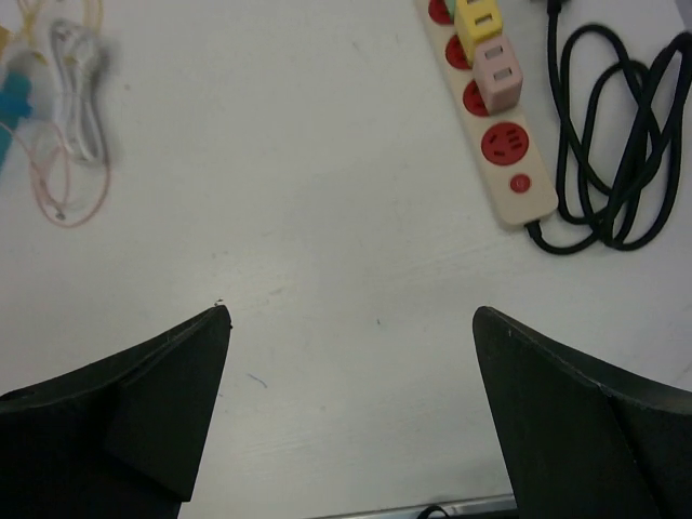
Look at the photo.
Input: In the camera's view, which direction should the gripper travel to get farther from the beige power strip at (508, 157), left or right?
A: right
B: left
Output: B
Input: On which side of the yellow plug at (477, 16), right or left as the camera sees it, should a brace go so it doesn't tip when the gripper pulls it sideways?
A: left
B: right
Output: A
